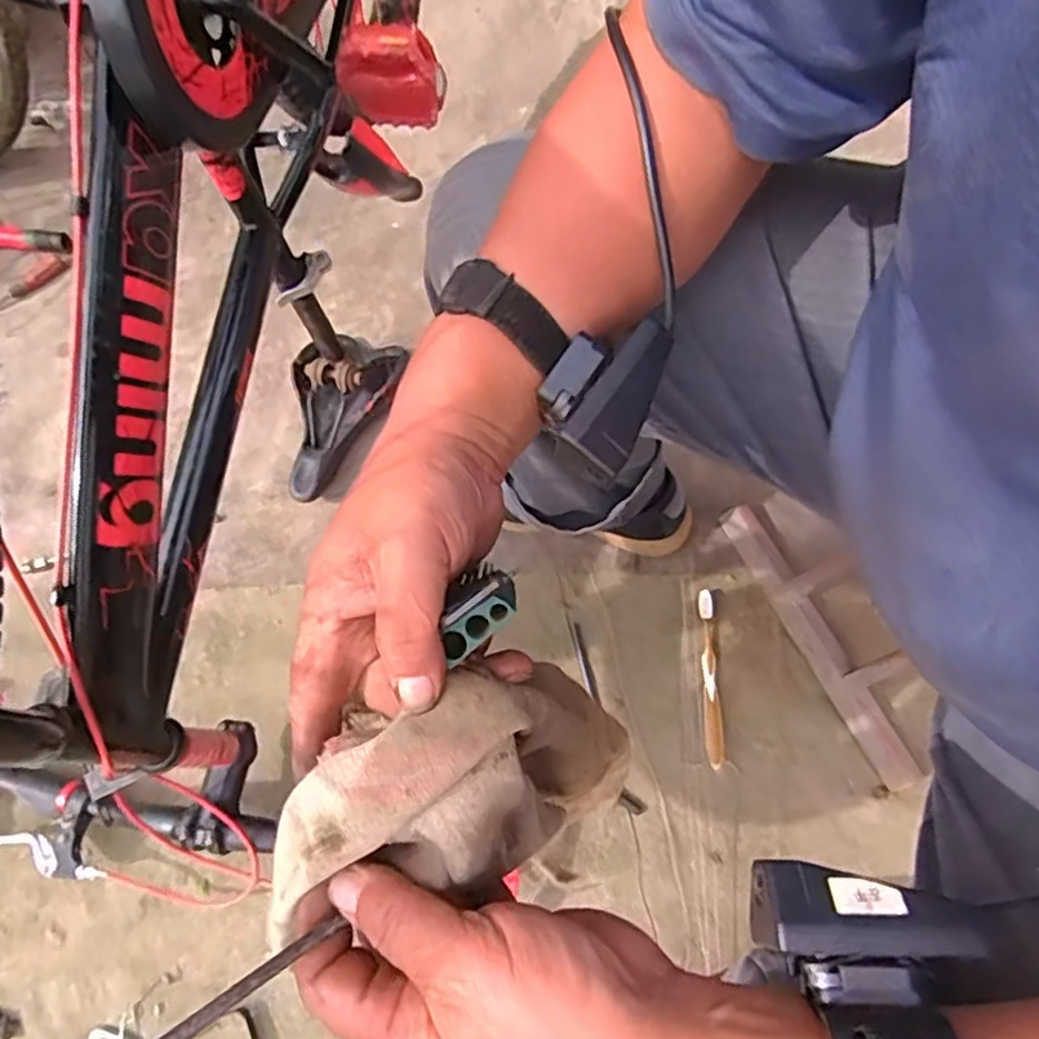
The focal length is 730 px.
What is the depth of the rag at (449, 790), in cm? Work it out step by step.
Edge pixels: (270, 892), (625, 731)
Real span ≈ 14.8 cm
Span in the image = √((625 - 270)² + (892 - 731)²) = 390 px
Depth = focal length · real span / span in the image = 730 · 14.8 / 390 = 27.7 cm
